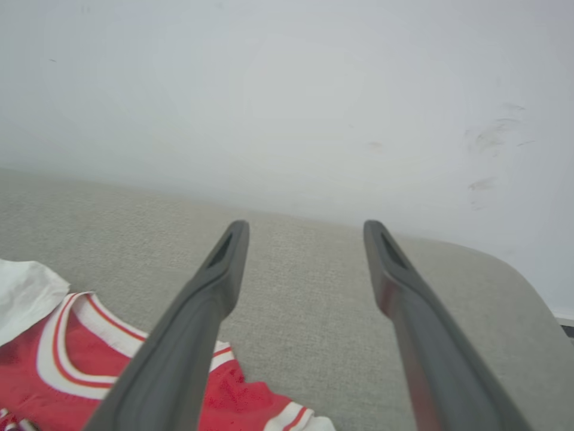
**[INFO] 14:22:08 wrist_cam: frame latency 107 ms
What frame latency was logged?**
The logged frame latency was 107 ms.

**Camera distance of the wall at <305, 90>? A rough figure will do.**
~51 cm

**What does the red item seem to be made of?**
It seems to be made of soft fabric.

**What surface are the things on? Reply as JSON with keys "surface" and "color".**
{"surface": "flat, fabric-like surface", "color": "grey"}

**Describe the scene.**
Two dark gripper fingers reach in over a flat grey surface with a pale wall behind it. A red garment with white striped trim lies at the lower left, next to a piece of white cloth. The rest of the surface is mostly bare.

